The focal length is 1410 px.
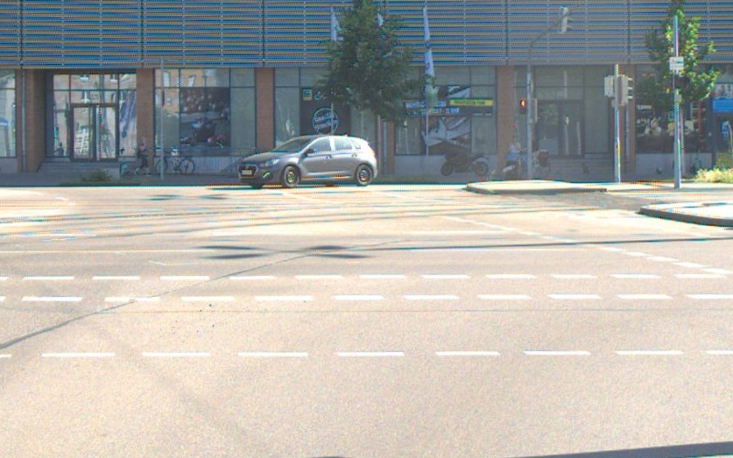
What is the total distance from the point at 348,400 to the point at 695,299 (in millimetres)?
6011

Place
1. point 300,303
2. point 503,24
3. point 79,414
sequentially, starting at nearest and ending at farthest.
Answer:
point 79,414
point 300,303
point 503,24

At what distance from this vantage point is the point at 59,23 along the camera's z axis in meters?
62.1

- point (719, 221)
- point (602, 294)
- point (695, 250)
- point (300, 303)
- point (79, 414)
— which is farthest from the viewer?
point (719, 221)

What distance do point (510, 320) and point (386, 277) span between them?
126 inches

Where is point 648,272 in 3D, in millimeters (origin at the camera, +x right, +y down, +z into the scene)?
(3083, 449, 15559)

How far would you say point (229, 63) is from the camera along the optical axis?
62220mm

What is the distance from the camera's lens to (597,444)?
7.22 m

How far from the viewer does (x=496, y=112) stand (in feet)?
206

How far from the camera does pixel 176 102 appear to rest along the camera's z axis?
6292cm

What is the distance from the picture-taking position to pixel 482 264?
16.2 meters

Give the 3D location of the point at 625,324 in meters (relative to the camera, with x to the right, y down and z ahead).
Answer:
(2.12, 0.74, 11.70)

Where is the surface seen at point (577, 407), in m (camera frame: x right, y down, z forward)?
(1.23, 0.98, 8.33)

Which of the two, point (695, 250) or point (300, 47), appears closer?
point (695, 250)

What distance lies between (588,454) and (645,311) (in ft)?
17.9

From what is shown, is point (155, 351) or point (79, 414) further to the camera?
point (155, 351)

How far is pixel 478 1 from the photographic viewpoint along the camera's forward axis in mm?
62203

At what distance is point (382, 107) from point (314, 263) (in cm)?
3837

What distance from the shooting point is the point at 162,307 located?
12.3 meters

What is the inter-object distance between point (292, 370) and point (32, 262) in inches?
297

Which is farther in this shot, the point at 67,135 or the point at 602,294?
the point at 67,135

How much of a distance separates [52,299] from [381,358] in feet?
13.9

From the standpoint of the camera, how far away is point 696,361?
9977 mm
